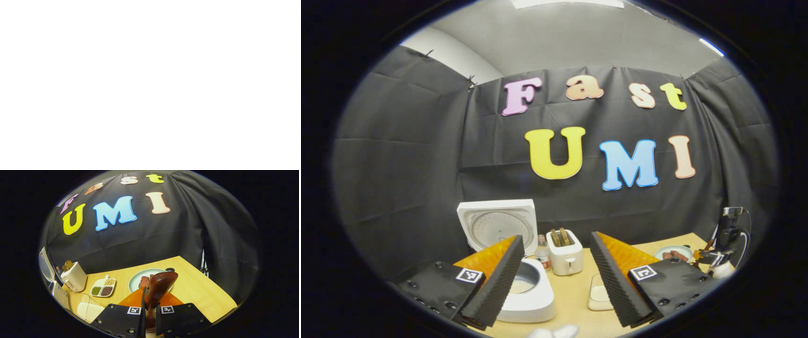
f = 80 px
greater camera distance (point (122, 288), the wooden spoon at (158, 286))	Point (122, 288)
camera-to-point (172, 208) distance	19.9 inches
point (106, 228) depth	18.7 inches
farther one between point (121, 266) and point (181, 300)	Point (121, 266)
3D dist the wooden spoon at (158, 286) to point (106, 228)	23.6 inches
